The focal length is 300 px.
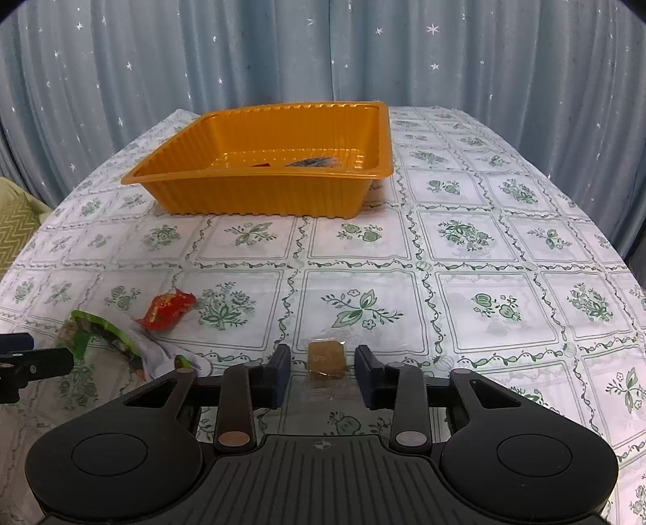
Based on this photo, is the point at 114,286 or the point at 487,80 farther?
the point at 487,80

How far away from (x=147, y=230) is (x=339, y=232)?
0.703 ft

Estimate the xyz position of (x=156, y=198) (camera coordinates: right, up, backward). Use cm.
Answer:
(-18.0, 8.8, -28.6)

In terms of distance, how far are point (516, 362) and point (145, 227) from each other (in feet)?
1.220

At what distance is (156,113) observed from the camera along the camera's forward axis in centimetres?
69.6

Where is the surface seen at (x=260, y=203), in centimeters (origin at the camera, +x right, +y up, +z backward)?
(-5.8, 7.1, -27.5)

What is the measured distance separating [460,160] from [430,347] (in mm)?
309

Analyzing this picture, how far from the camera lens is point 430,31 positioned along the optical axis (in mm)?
505

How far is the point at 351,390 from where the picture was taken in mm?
159

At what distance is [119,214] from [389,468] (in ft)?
1.369

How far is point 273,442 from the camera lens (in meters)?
0.056

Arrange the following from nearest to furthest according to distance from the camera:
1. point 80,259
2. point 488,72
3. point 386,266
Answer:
point 386,266, point 80,259, point 488,72

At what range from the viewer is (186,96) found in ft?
2.170

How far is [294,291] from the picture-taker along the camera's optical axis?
0.218 m

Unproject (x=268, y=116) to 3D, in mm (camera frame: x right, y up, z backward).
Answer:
(-75, 228, -376)

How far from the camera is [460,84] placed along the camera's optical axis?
1.918 ft

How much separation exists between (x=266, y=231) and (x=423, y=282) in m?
0.146

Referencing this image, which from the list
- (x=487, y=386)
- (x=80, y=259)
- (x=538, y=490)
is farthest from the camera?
(x=80, y=259)

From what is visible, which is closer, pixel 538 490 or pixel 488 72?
pixel 538 490

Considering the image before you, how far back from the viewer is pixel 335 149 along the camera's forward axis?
38.9 centimetres

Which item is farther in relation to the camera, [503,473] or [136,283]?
[136,283]

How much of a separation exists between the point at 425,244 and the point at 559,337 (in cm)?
13.6

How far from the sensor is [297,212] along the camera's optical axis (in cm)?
28.2
